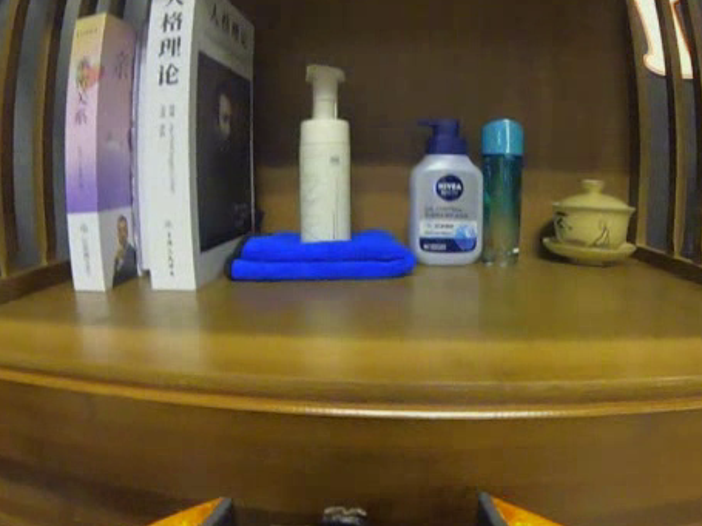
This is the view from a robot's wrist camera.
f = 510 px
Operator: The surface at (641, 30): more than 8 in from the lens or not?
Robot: yes
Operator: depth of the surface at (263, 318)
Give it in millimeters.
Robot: Estimated at 268 mm.
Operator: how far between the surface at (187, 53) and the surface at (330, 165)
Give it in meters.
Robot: ~0.159 m
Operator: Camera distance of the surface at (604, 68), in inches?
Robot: Looks like 18.2 in.
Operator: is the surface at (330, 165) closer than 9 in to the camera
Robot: no
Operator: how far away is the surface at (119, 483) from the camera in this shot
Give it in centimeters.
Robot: Its depth is about 18.3 cm.
